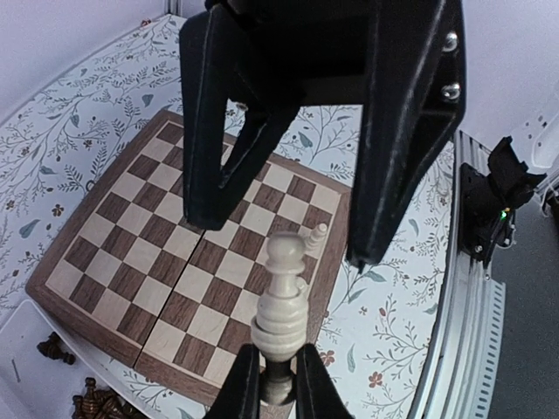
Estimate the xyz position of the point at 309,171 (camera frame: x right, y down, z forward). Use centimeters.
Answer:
(4.0, -4.2, 36.6)

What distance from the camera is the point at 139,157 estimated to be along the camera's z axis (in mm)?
325

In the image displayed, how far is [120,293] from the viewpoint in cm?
24.4

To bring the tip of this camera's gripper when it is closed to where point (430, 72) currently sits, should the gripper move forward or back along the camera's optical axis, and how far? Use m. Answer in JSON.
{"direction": "back", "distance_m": 0.035}

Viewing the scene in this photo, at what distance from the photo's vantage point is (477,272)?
1.219 ft

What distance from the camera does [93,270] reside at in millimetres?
249

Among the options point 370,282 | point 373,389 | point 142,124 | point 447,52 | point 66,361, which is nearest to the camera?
point 447,52

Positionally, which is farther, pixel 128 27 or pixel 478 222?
pixel 128 27

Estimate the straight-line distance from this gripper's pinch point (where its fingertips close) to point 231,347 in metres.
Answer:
0.173

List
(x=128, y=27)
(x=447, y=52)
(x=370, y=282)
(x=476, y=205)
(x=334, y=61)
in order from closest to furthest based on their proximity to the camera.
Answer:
1. (x=447, y=52)
2. (x=334, y=61)
3. (x=370, y=282)
4. (x=476, y=205)
5. (x=128, y=27)

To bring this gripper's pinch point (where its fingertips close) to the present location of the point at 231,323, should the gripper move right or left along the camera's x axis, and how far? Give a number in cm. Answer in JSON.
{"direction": "left", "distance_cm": 4.2}

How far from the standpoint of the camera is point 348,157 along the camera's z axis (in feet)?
1.414

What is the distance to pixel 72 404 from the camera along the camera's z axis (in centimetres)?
19.0

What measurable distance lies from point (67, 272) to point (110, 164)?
0.137 meters

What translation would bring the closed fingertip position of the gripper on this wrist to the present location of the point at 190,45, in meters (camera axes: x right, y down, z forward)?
(-0.031, -0.109, 0.000)

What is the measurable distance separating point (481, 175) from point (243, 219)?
47.0 cm

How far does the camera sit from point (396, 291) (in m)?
0.333

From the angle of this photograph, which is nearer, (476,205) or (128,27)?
(476,205)

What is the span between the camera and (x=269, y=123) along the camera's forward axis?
127mm

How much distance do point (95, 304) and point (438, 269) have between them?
0.411 m

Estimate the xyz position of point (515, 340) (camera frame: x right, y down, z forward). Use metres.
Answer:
(0.366, 0.208, 0.322)

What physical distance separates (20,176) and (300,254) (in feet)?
1.378

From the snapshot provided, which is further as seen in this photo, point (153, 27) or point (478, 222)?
point (153, 27)

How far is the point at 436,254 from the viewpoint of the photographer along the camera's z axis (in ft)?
1.228

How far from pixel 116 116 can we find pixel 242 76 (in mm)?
362

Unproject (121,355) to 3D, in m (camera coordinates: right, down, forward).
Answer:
(-0.137, 0.133, 0.216)

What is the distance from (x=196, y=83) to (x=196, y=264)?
216 millimetres
